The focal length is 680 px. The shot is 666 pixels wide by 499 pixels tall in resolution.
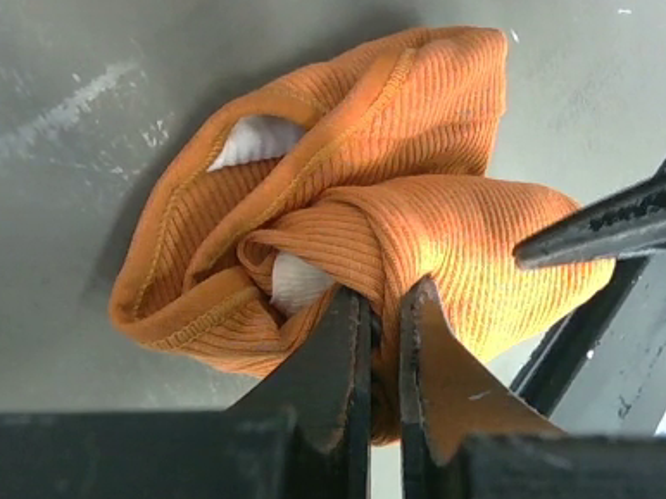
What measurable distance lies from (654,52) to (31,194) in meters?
0.262

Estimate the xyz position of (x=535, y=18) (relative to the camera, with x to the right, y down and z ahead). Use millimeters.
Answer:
(66, -76, 212)

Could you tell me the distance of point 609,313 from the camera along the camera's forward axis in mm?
315

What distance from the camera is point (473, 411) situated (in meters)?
0.079

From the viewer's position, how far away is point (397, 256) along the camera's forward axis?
13.1 cm

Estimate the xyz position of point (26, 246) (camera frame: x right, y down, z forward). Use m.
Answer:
(-0.054, -0.001, 0.123)

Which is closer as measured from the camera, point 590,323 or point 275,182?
point 275,182

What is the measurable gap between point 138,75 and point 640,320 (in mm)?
293

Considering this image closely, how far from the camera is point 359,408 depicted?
83 mm

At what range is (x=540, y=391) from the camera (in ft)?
0.964

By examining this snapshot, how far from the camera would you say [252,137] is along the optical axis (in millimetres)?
142

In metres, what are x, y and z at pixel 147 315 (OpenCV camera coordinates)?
(-0.036, 0.013, 0.135)

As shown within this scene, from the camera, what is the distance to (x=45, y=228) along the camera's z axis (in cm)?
12.4

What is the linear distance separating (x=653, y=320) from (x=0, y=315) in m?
0.319

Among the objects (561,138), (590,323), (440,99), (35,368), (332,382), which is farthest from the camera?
(590,323)

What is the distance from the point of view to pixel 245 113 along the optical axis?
13.9 centimetres

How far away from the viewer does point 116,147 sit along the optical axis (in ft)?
0.422

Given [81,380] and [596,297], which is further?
[596,297]

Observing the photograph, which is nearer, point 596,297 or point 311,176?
point 311,176

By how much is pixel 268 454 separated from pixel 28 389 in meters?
0.109

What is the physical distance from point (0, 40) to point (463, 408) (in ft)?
0.302

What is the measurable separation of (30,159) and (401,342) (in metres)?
0.071

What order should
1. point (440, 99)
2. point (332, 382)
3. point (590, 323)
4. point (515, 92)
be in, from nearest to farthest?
point (332, 382) → point (440, 99) → point (515, 92) → point (590, 323)
